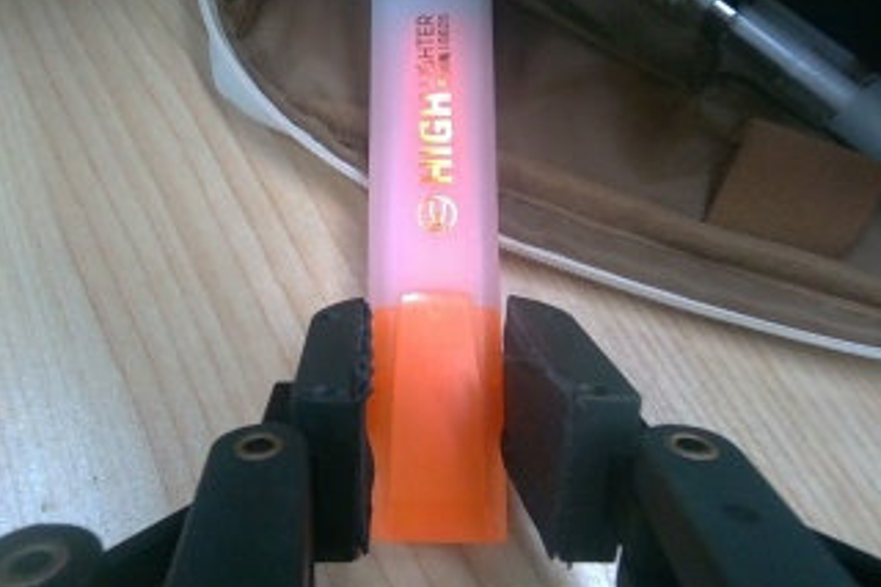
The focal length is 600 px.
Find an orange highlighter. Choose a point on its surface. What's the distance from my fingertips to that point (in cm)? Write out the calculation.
Where the fingertips would meet: pixel (431, 348), depth: about 11.2 cm
Orange highlighter: pixel (436, 403), depth: about 8.4 cm
Forward = object depth - fingertip depth = 8.4 - 11.2 = -2.8 cm
Right of the fingertips: about -0.2 cm
Down from the fingertips: about 0.6 cm
Straight-line distance = sqrt(forward^2 + right^2 + down^2) = sqrt((-2.8)^2 + (-0.2)^2 + 0.6^2) = 2.9 cm
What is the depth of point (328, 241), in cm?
13.2
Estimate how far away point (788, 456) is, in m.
0.110
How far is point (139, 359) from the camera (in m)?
0.124
